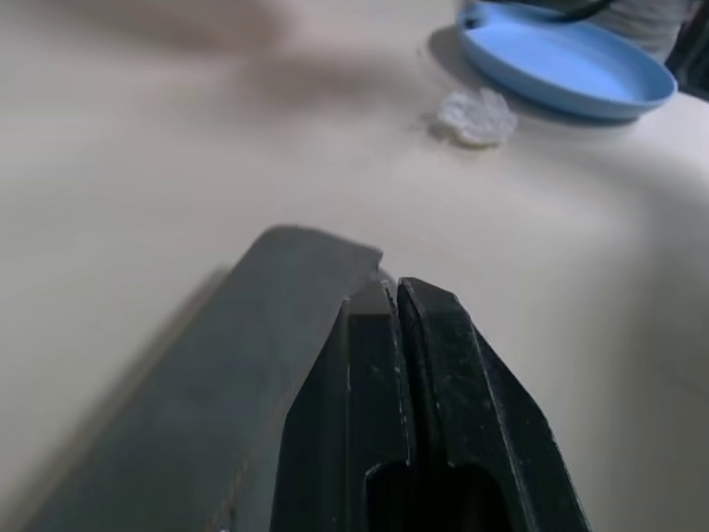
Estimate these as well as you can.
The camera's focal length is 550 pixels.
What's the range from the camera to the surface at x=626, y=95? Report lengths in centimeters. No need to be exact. Roughly 48 centimeters from the viewpoint.
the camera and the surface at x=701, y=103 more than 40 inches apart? no
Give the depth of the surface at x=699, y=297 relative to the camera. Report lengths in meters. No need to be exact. The depth is 0.30 meters.
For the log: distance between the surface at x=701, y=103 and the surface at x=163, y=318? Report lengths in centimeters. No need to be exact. 55 centimeters or so.
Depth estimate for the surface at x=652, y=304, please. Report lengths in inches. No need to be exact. Close to 11 inches.
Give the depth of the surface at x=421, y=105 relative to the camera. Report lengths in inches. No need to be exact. I'd estimate 15 inches.
